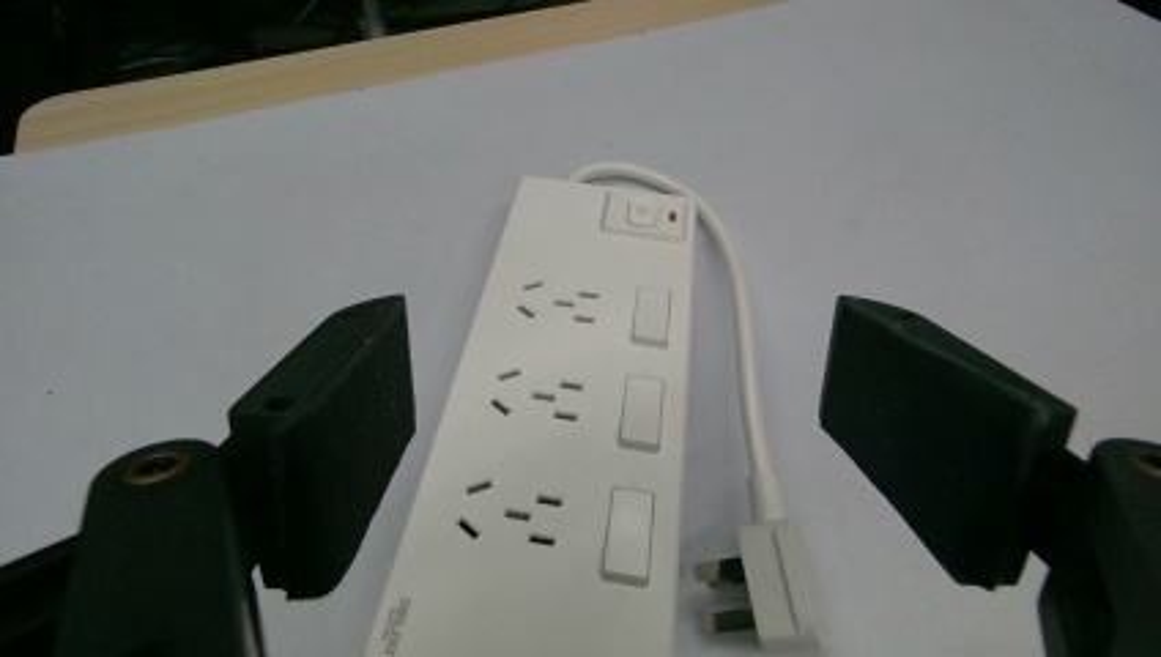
[request] Is the plug most distant from the right or left edge of the photo?
[reply] left
[request] If the picture were reflected across its vertical centre line, is the plug then to the left or right of the power strip?
[reply] left
